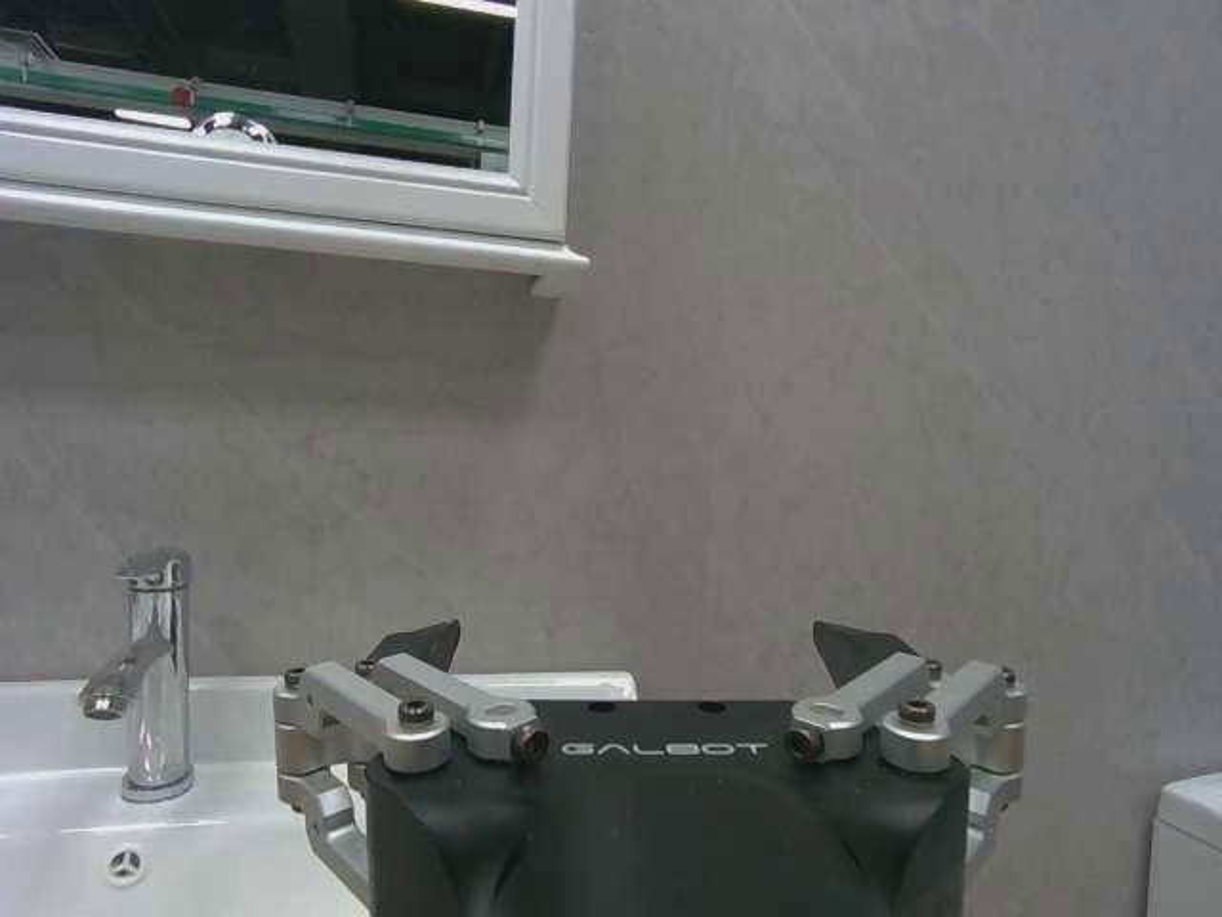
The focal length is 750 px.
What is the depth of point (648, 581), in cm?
75.1
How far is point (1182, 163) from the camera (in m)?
0.898
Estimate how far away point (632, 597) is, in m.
0.748
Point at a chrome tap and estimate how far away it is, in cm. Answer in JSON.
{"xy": [138, 686], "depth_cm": 51.1}
